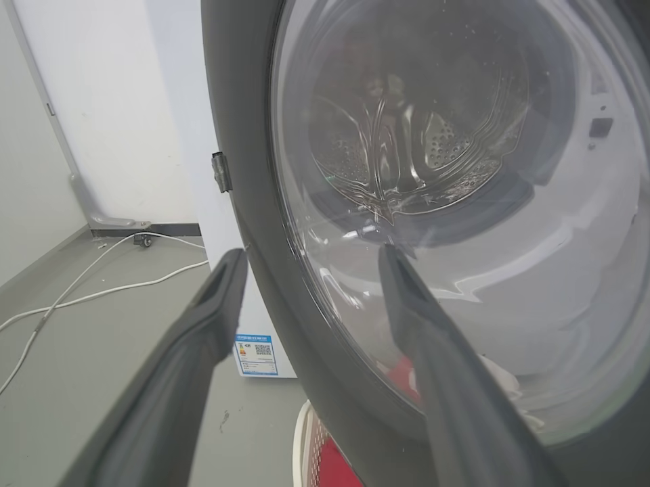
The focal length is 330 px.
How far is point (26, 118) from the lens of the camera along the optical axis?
912 millimetres

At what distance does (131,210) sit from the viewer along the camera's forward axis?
45.44 inches

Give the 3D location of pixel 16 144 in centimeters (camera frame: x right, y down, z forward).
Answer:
(-86.1, -27.7, 89.0)

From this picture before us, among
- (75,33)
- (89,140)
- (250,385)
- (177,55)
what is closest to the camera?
(177,55)

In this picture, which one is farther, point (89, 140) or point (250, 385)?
point (89, 140)

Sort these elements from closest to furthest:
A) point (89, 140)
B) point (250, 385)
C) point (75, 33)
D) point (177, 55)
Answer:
point (177, 55)
point (250, 385)
point (75, 33)
point (89, 140)

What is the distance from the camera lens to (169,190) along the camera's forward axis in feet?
3.627

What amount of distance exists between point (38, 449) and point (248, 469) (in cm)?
39.2

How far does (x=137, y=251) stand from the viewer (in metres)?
1.134

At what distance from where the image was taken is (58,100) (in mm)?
971

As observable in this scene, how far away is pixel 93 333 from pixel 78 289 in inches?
8.96

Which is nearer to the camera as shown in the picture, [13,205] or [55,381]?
[55,381]

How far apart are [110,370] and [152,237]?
0.575 meters

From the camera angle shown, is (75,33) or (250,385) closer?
(250,385)

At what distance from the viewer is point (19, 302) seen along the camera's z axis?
0.924m

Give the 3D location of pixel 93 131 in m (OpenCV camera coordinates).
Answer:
(-0.727, -0.351, 1.016)

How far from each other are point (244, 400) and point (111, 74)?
3.123 ft

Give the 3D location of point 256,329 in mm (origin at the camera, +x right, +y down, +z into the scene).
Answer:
(-118, 147, 569)

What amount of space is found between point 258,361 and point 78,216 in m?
0.931

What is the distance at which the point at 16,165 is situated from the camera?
0.892 meters

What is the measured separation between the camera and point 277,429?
1.919 feet

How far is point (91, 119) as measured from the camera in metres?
0.996

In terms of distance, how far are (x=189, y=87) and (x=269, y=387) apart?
54.4 centimetres
